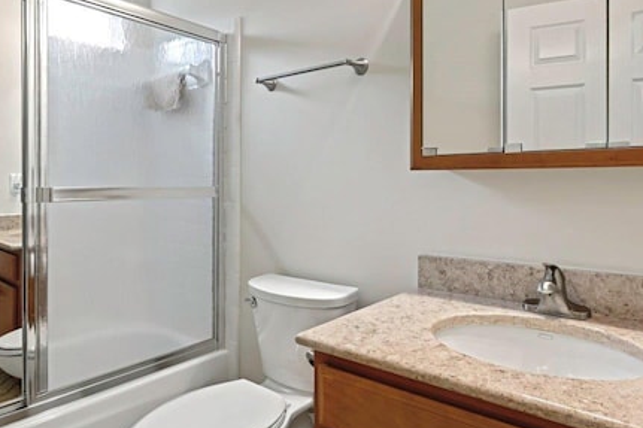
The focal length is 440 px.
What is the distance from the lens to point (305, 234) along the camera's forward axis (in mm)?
1809

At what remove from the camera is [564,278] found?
1.16m

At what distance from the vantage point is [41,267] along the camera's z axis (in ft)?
5.16

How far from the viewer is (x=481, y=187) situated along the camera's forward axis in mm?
1326

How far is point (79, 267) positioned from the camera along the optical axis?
1661 mm

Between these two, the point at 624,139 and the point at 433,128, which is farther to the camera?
the point at 433,128

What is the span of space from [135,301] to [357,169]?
1045 mm

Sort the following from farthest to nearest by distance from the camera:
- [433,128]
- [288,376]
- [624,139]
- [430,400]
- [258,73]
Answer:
[258,73] → [288,376] → [433,128] → [624,139] → [430,400]

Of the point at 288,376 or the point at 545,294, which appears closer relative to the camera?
the point at 545,294

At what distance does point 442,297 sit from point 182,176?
48.8 inches

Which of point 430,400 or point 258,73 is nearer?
point 430,400

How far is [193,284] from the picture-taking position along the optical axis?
2.03 meters

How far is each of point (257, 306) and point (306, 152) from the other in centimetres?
63

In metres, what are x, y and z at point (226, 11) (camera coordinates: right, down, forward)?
(-0.46, -0.98, 2.09)

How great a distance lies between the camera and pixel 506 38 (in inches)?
47.3

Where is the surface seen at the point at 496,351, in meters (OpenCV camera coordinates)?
(0.45, 0.35, 1.13)

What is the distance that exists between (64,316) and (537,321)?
1563 millimetres

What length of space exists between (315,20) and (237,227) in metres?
0.98

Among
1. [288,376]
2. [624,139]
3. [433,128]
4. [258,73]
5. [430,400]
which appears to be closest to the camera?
[430,400]

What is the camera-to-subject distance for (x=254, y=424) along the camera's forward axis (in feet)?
4.42

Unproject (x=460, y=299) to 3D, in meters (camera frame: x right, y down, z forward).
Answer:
(0.41, 0.25, 1.30)

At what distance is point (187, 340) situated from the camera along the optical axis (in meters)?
2.02

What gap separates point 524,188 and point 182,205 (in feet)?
4.58
